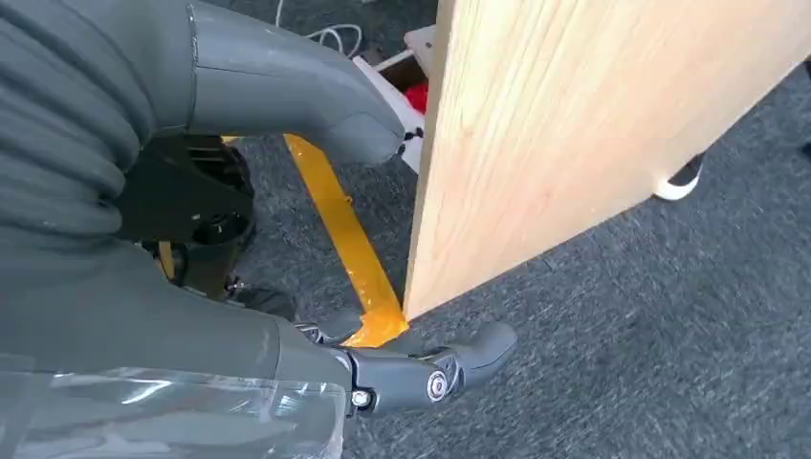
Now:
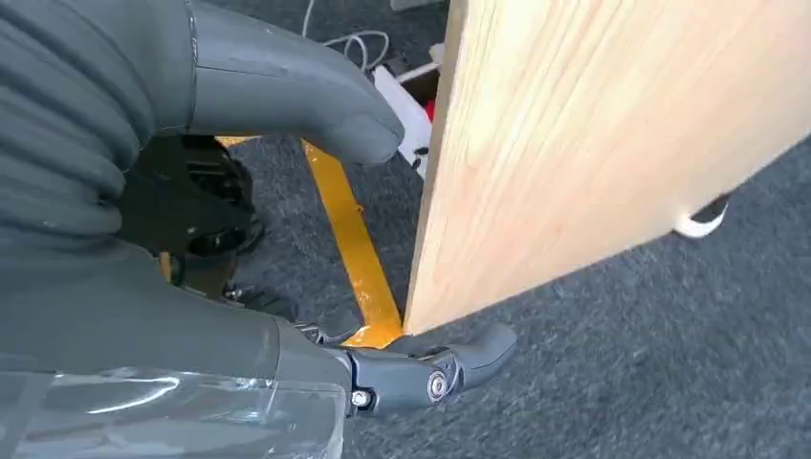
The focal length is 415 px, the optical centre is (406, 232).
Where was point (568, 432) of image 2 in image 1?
[571, 395]
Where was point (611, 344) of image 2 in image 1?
[604, 308]
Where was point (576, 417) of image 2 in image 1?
[577, 380]
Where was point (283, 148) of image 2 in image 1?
[266, 146]
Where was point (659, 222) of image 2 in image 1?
[639, 188]
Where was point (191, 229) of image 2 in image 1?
[196, 216]
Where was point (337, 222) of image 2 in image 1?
[327, 214]
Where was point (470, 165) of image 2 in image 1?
[464, 127]
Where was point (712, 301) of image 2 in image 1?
[695, 259]
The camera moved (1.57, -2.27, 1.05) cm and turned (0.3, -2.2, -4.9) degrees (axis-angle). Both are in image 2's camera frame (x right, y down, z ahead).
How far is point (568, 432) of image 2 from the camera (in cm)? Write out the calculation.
Match in image 1: (571, 395)
Lens distortion: small
Corrected for the turn = (571, 395) rotated by (-0.3, 2.2, 4.9) degrees = (575, 415)
Parallax in y = 415 - 432 = -17 px
Pixels from centre = 415 - 232 = 183 px
Depth = (focal length × move down - pixels from centre × move ahead) / parallax = (415 × (-2.27) - 183 × 1.05) / (-17) = (-942.05 - 192.15) / (-17) = -1134.2 / (-17) = 66.7 cm
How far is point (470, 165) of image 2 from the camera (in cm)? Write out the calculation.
Match in image 1: (464, 127)
Lens distortion: small
Corrected for the turn = (464, 127) rotated by (-0.3, 2.2, 4.9) degrees = (489, 135)
Parallax in y = 135 - 165 = -30 px
Pixels from centre = 135 - 232 = -97 px
Depth = (focal length × move down - pixels from centre × move ahead) / parallax = (415 × (-2.27) - (-97) × 1.05) / (-30) = (-942.05 - (-101.85)) / (-30) = -840.2 / (-30) = 28.0 cm
